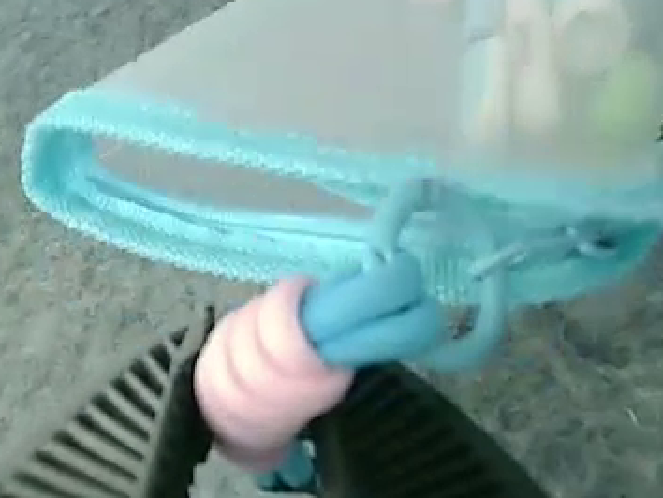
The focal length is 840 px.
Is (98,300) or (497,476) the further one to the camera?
(98,300)

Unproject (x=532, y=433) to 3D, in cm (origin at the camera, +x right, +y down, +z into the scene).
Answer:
(5.0, 4.5, 21.5)

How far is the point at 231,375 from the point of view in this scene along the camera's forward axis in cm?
10.5

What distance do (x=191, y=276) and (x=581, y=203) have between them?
144mm

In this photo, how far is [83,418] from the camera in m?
0.10

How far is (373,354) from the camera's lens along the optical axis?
0.10m

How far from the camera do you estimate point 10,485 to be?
91 mm

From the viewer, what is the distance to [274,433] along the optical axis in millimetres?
106

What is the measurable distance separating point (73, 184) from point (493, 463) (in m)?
0.10

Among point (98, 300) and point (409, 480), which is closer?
point (409, 480)

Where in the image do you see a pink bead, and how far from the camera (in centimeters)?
(259, 377), 10.2 centimeters

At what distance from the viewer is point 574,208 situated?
15.2 cm

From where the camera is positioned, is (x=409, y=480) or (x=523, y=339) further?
(x=523, y=339)

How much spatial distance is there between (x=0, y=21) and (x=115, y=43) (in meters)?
0.07

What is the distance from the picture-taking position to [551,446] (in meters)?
0.21

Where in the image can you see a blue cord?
[373,315]

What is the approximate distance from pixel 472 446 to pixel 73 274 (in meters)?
0.21

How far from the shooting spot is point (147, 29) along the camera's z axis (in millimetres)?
326

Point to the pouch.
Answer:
[373,51]

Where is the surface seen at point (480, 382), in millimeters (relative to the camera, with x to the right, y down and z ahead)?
(39, 34, 223)
